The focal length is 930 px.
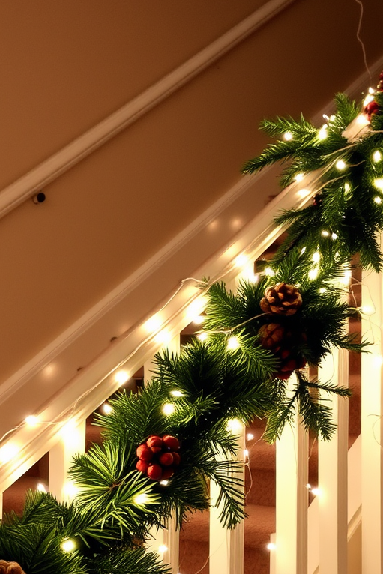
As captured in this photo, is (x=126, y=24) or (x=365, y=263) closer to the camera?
(x=365, y=263)

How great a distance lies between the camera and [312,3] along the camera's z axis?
163 inches

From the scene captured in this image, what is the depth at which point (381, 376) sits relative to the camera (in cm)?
199

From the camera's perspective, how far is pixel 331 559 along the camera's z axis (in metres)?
1.82

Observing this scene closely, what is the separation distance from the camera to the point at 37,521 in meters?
1.31

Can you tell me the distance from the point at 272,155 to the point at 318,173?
13 centimetres

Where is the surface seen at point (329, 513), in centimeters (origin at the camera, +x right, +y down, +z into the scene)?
(28, 46, 183)

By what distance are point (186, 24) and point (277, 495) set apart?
92.5 inches

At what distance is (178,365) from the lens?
1503mm

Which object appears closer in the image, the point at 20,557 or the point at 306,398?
the point at 20,557

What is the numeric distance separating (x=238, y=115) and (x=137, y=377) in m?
1.15

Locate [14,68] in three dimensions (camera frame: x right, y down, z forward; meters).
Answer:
(-0.56, -0.70, 3.05)

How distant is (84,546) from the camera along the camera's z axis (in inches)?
51.9

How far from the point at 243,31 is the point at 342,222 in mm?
2141

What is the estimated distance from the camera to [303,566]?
5.71ft

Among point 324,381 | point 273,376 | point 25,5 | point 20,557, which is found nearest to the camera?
point 20,557

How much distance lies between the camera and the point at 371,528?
6.36 ft

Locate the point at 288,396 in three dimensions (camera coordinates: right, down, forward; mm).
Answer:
(179, 201, 1691)

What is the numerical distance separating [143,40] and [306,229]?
1.83m

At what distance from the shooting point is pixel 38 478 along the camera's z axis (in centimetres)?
315

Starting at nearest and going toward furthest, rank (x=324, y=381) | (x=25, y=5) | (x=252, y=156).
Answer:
(x=324, y=381)
(x=25, y=5)
(x=252, y=156)

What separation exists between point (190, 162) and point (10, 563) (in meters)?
2.58
